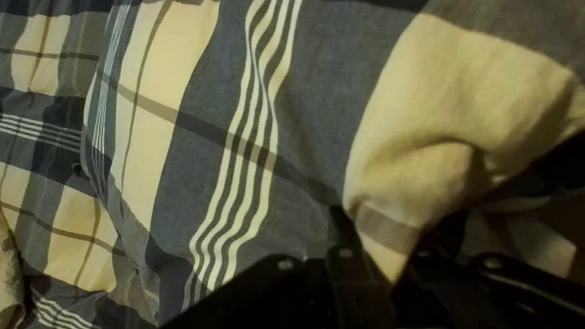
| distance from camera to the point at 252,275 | 5 inches |
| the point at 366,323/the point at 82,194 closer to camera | The point at 366,323 |
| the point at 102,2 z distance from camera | 30 inches |
